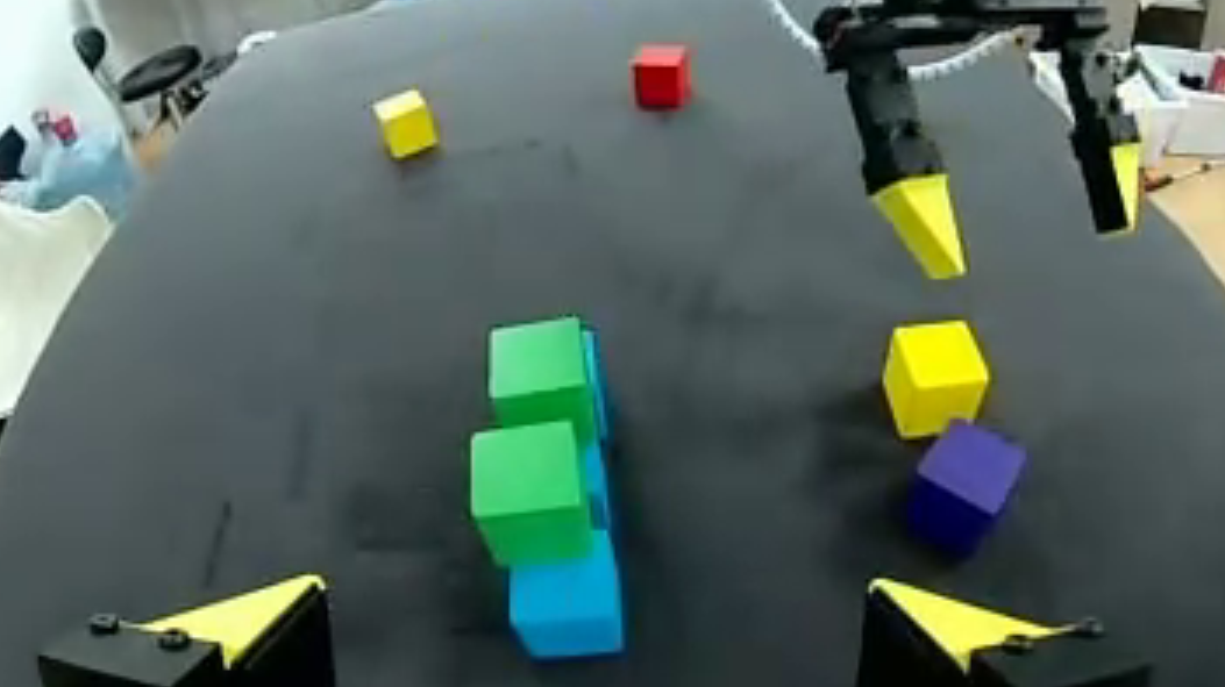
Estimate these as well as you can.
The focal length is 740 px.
From the lens, the purple cube seen at (x=964, y=479) is about 21.2 cm away.
In this photo, of the red cube seen at (x=664, y=64) and the yellow cube seen at (x=933, y=367), the one closer to the camera is the yellow cube.
From the yellow cube seen at (x=933, y=367) to the purple cube seen at (x=964, y=479) it is 4.8 cm.
In this image, the depth of the green cube seen at (x=532, y=496) is roughly 19.7 cm.
